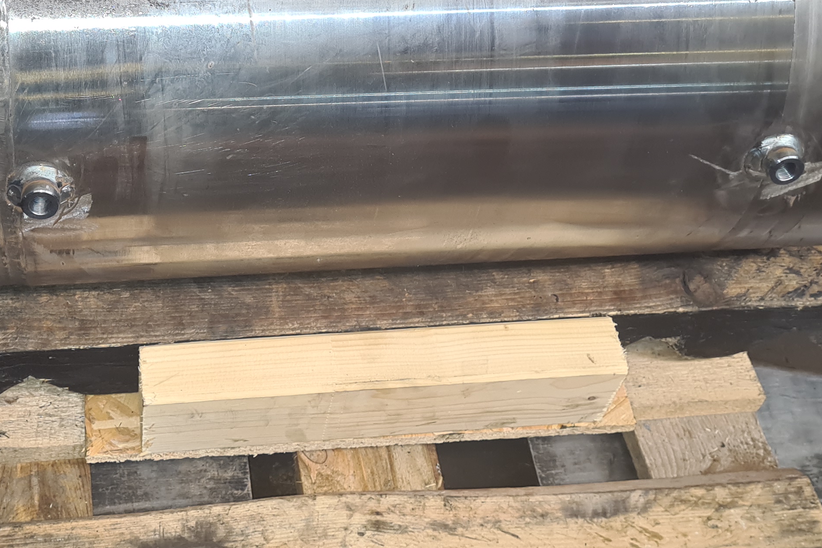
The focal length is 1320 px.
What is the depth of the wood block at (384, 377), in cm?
93.4
